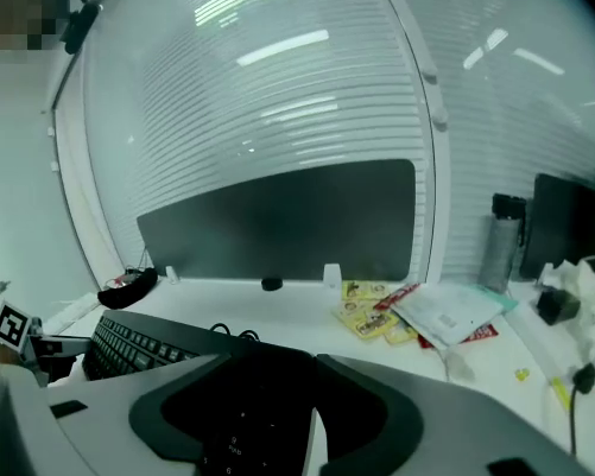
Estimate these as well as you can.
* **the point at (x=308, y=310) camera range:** 0.32m
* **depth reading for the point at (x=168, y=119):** 0.40m
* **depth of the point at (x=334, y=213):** 0.34m
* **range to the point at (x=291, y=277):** 0.41m
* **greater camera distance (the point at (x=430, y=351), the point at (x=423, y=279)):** the point at (x=423, y=279)
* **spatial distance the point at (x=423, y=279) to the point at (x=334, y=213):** 0.25m
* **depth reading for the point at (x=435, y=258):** 0.34m
